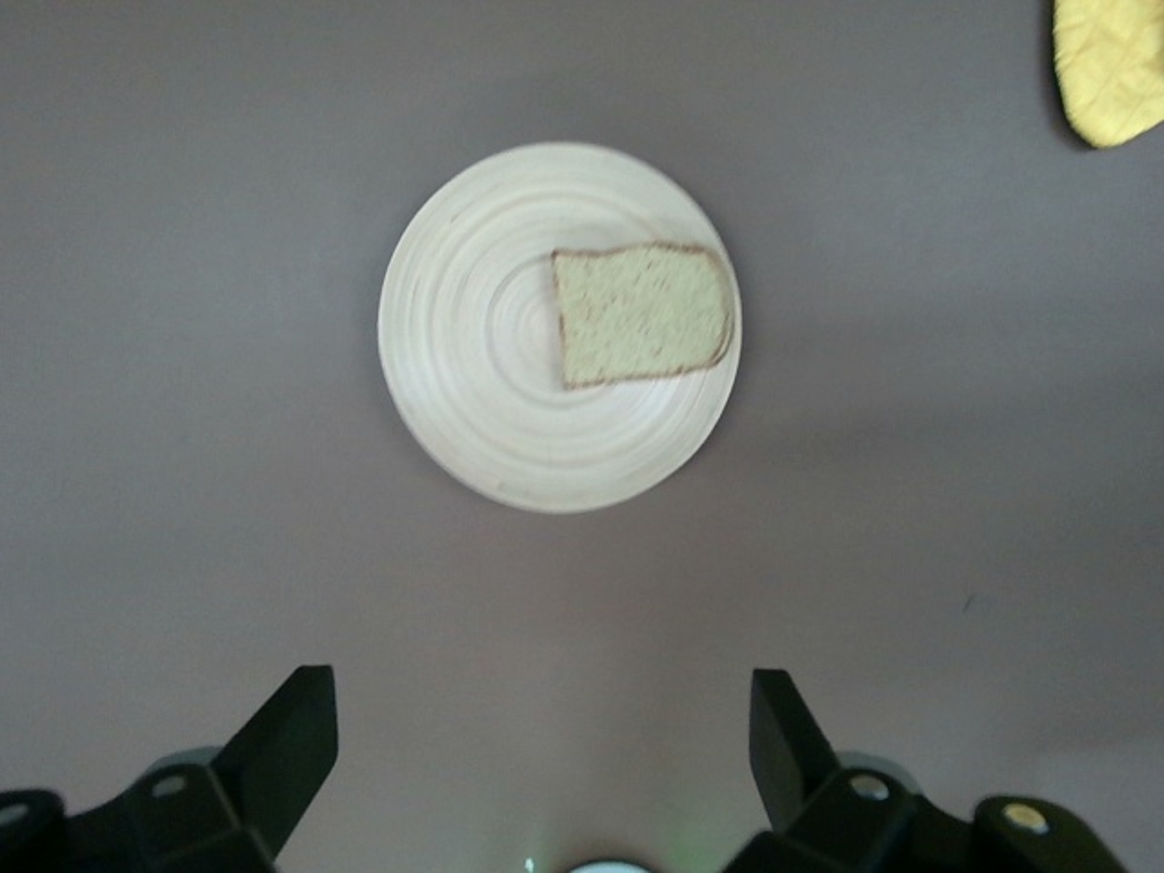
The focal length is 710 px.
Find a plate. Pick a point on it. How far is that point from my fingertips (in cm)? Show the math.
Where the fingertips would meet: at (543, 710), depth ≈ 16.4 cm
Plate: at (470, 353), depth ≈ 61.8 cm
Ahead = object depth − fingertip depth = 61.8 − 16.4 = 45.4 cm
Right of the fingertips ≈ -9.3 cm
Down from the fingertips ≈ -14.2 cm
Total distance = √(ahead² + right² + down²) = √(45.4² + (-9.3)² + (-14.2)²) = 48.5 cm
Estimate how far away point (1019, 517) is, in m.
0.656
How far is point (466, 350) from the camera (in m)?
0.616
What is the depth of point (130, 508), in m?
0.659
